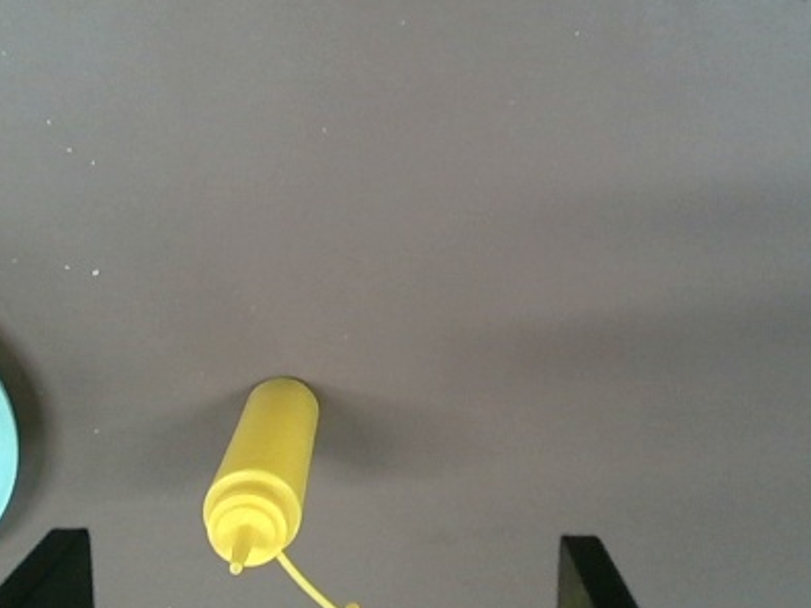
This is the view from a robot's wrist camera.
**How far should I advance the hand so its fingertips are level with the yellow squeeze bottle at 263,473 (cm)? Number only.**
21.5

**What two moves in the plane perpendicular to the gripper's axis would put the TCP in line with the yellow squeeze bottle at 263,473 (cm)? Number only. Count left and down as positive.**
(4.6, 6.9)

